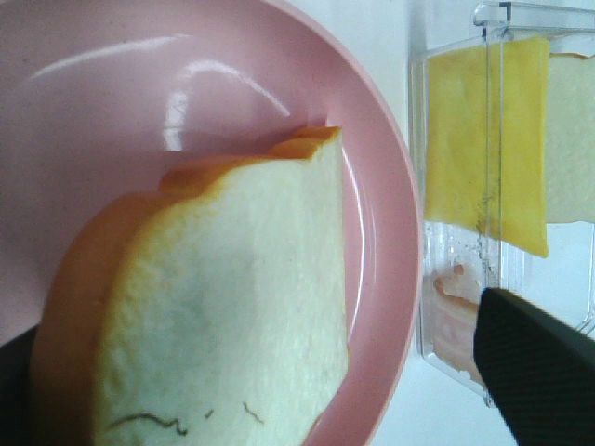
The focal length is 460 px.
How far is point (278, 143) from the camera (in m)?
0.170
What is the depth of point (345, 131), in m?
0.190
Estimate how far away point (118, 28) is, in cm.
13.1
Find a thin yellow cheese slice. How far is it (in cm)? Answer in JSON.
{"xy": [484, 174], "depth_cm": 20.9}
